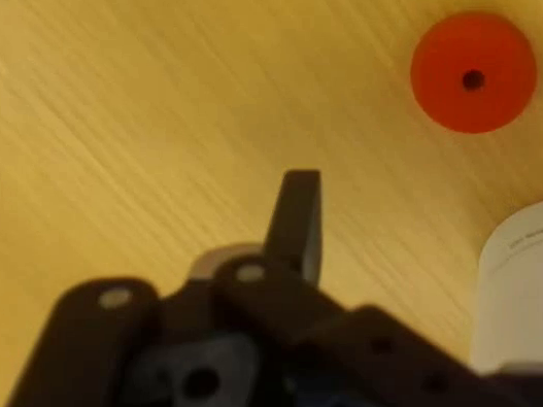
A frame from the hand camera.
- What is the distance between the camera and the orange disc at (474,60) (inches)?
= 8.7
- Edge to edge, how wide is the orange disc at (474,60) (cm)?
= 3.7
